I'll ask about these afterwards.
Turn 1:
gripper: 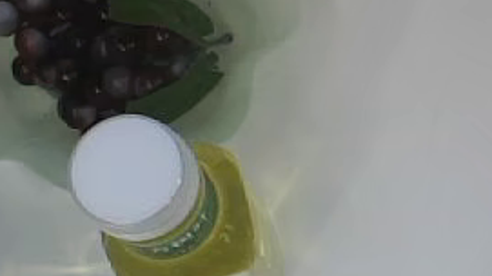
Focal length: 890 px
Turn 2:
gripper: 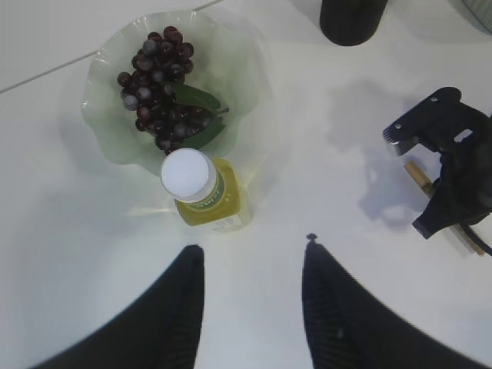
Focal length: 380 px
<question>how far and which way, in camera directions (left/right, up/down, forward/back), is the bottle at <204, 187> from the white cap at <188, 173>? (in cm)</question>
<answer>Right 1.2 cm, down 1.1 cm, back 0.0 cm.</answer>
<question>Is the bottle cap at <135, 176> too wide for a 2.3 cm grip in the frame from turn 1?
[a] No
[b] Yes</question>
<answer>b</answer>
